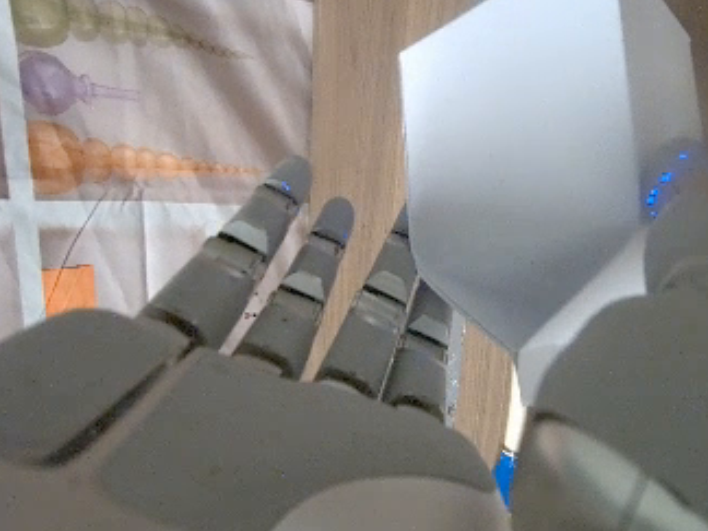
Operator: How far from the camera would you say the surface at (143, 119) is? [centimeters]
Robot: 47.4 centimeters
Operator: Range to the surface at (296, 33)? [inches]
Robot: 21.6 inches
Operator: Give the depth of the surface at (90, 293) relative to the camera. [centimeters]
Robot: 48.4 centimeters
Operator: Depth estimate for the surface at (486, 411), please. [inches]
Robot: 15.2 inches
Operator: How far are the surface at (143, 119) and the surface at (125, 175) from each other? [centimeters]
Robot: 5.2 centimeters
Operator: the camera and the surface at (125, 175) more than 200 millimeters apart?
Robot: yes
